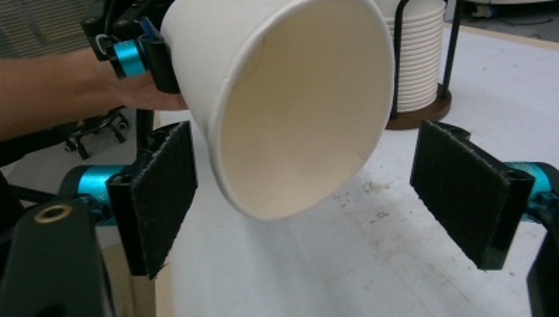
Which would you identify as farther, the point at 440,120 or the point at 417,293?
the point at 440,120

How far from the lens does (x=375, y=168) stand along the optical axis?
27.7 cm

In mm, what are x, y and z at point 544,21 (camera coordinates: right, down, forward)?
(1927, -995, 2207)

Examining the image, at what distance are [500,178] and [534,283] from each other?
0.03 m

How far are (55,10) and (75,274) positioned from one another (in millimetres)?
3066

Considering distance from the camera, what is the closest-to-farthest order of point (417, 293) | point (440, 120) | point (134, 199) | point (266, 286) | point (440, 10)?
1. point (134, 199)
2. point (417, 293)
3. point (266, 286)
4. point (440, 10)
5. point (440, 120)

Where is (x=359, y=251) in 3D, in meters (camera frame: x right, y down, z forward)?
(0.055, 0.064, 0.212)

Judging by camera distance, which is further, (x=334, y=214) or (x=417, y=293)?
(x=334, y=214)

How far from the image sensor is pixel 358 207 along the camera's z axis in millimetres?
243

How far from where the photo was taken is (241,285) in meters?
0.21

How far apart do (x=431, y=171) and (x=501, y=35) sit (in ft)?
1.62

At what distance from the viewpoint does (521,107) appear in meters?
0.30

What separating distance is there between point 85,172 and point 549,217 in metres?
0.12

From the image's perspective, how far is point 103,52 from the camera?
0.482 feet

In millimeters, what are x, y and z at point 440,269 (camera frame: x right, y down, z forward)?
(100, 69, 190)

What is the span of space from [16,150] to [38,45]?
2.74 m

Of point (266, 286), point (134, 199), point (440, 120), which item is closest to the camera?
point (134, 199)

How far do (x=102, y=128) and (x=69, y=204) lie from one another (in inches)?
90.63

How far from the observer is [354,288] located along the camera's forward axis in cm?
19.2

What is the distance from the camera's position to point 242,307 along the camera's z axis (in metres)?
0.20

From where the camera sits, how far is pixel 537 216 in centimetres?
7.5

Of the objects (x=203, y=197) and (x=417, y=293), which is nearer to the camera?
(x=417, y=293)

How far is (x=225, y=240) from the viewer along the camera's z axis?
0.24 m
